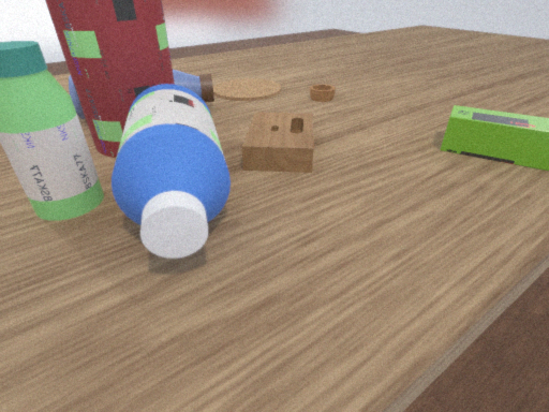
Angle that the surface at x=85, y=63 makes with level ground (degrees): 89 degrees
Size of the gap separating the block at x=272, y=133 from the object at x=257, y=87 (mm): 103 mm
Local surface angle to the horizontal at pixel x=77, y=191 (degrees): 89 degrees
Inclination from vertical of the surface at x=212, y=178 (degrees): 18 degrees
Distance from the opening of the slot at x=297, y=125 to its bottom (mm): 11 mm
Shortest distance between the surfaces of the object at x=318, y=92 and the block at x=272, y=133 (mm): 101 mm
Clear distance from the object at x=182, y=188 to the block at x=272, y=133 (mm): 19 mm
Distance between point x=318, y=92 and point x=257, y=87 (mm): 92 mm
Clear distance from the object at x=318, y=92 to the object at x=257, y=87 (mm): 42 mm
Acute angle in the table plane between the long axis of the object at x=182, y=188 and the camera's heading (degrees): 14 degrees
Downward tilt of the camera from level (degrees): 34 degrees
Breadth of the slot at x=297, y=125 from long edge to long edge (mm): 11 mm
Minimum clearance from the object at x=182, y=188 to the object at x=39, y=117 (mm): 21 mm
